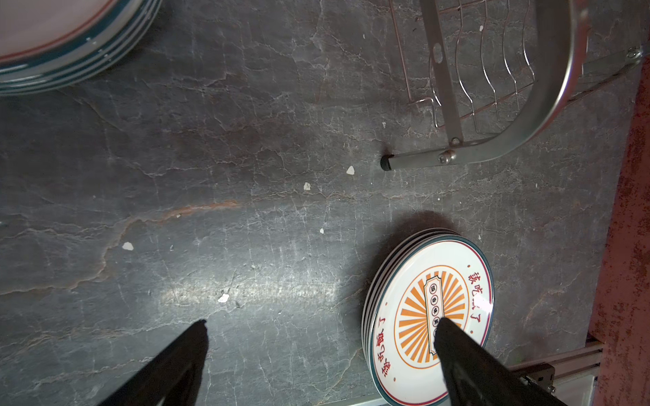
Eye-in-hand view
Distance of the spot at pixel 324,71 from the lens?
It's about 8.3 in away.
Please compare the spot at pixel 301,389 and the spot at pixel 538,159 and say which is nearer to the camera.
The spot at pixel 301,389 is closer to the camera.
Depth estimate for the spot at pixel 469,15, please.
Somewhere near 10.7 in.
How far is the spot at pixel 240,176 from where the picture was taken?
7.6 in, roughly.
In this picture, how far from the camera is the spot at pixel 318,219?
That's 8.8 in.
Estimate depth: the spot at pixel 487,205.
The depth is 12.6 in.
